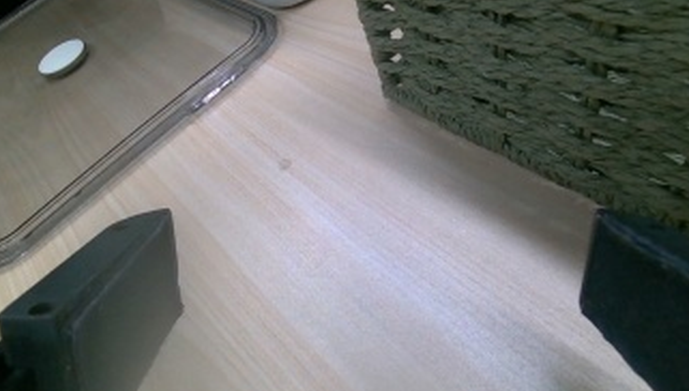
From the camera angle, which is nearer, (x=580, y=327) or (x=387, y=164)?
(x=580, y=327)

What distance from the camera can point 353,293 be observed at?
15.3 cm

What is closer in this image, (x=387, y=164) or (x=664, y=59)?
(x=664, y=59)

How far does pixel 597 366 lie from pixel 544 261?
32mm

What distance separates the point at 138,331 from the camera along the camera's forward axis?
0.079 m

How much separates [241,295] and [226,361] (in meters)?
0.024

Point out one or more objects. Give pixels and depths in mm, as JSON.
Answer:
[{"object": "table", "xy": [368, 265], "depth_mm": 158}, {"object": "lid", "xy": [86, 112], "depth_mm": 275}, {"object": "basket", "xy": [580, 39], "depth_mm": 111}]

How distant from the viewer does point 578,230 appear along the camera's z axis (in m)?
0.142

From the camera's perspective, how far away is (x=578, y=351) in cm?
12.3

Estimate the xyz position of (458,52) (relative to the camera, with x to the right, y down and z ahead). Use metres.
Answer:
(0.036, -0.045, 0.148)

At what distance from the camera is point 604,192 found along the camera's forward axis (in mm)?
139

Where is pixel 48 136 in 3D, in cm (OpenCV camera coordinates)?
(-17.6, -3.5, 27.3)

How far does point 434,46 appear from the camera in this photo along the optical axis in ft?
0.504

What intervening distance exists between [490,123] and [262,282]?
0.096 metres

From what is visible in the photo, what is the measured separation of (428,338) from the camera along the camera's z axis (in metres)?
0.137

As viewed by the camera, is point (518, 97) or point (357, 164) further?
point (357, 164)

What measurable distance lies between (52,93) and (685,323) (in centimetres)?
35.0

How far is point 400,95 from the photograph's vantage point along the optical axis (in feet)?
0.626
